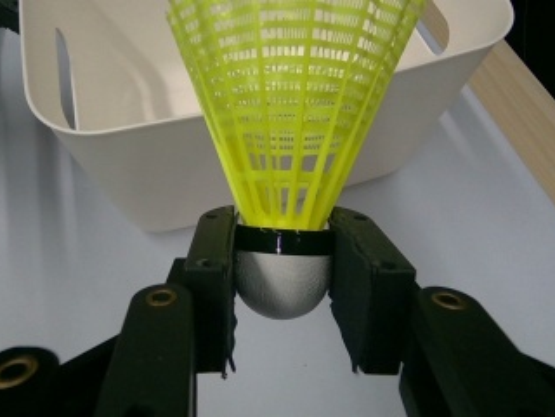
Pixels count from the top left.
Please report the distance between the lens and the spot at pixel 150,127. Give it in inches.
6.6 in

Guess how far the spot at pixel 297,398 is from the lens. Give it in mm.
256 mm

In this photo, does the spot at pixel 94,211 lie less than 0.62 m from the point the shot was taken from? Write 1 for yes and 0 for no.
1

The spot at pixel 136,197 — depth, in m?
0.229 m

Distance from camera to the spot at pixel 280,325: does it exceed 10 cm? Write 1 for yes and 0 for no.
1

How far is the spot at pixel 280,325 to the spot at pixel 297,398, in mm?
49 mm

